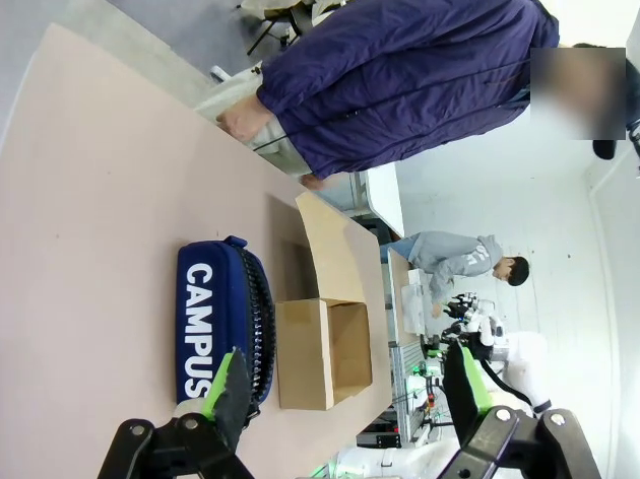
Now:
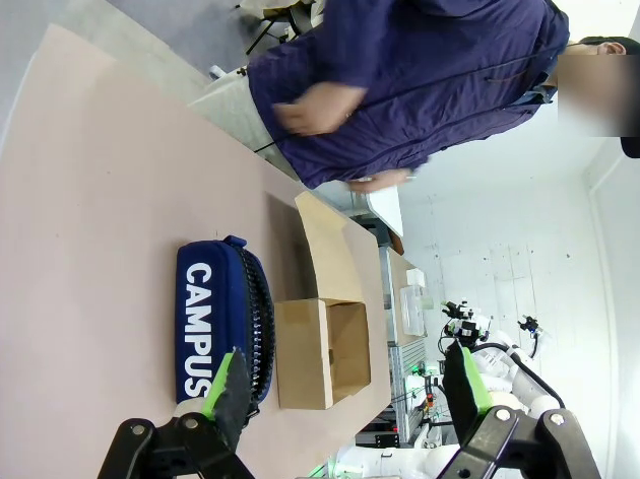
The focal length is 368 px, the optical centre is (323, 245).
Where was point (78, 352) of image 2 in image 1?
[78, 353]
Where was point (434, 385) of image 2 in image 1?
[435, 385]
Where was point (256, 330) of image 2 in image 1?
[257, 330]
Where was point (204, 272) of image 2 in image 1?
[205, 272]
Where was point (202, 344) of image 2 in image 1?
[203, 345]
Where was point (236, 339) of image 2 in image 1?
[236, 339]
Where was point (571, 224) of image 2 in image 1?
[572, 225]
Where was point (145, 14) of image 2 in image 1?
[146, 14]
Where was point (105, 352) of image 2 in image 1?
[105, 353]
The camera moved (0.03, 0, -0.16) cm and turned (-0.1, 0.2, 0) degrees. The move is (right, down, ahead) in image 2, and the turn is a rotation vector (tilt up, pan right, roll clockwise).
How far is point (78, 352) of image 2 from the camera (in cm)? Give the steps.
Same point in image 1: (78, 353)
Lens distortion: too large to triangulate
Depth by eye ≈ 28.3 cm
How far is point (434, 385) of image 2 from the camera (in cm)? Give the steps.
Same point in image 1: (435, 385)
Lens distortion: too large to triangulate
Depth by eye ≈ 202.4 cm
